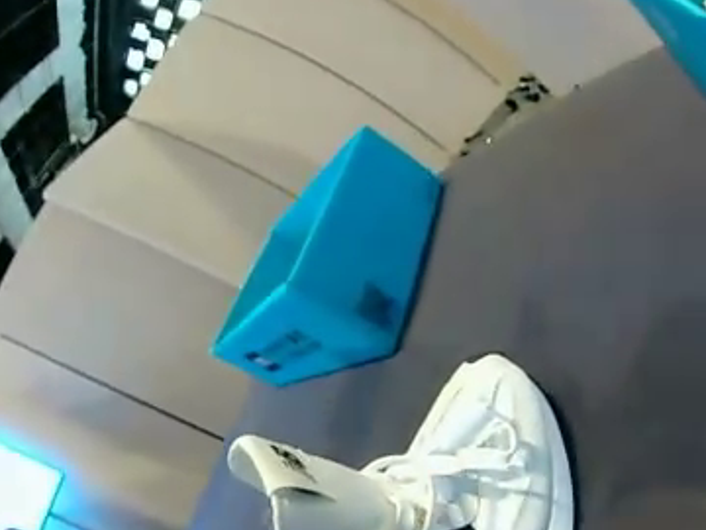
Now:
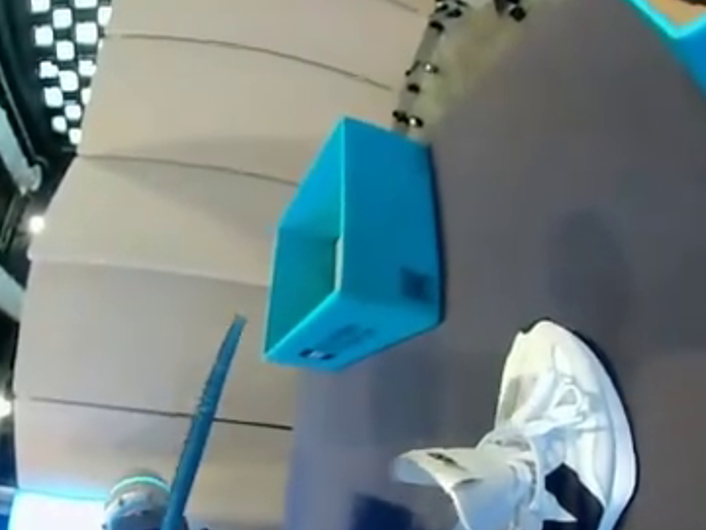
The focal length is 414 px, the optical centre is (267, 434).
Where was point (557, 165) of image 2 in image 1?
[566, 209]
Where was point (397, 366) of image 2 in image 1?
[336, 392]
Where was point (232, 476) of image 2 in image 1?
[158, 474]
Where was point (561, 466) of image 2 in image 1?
[467, 528]
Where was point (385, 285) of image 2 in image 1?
[344, 295]
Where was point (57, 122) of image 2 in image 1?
[129, 86]
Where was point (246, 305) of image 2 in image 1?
hidden
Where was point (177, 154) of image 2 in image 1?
[220, 146]
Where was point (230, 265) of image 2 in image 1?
[230, 268]
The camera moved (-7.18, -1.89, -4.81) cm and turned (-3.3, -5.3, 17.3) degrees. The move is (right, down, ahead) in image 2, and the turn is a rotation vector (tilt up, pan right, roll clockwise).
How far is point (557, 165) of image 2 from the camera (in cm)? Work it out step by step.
Same point in image 1: (566, 209)
Lens distortion: too large to triangulate
Depth by eye ≈ 25.7 cm
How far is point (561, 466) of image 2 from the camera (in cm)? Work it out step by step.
Same point in image 1: (467, 528)
Lens distortion: too large to triangulate
Depth by eye ≈ 21.8 cm
